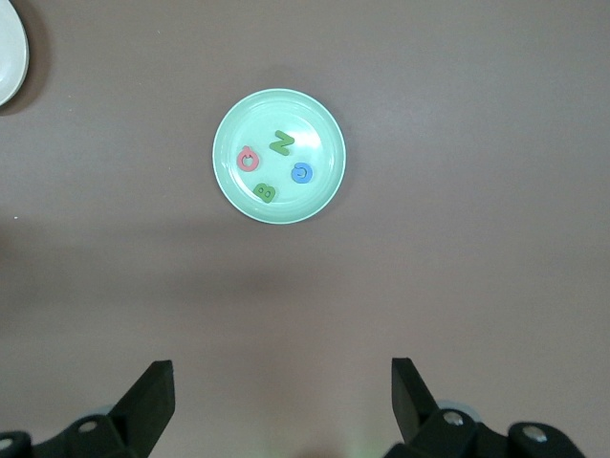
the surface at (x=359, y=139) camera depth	56.7 cm.
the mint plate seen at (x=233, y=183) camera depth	56.9 cm.
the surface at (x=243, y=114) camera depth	55.4 cm.
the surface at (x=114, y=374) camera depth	64.4 cm.
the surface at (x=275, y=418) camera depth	65.1 cm.
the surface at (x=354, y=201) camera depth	58.3 cm.
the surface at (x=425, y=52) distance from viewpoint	54.2 cm.
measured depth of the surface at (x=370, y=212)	58.5 cm.
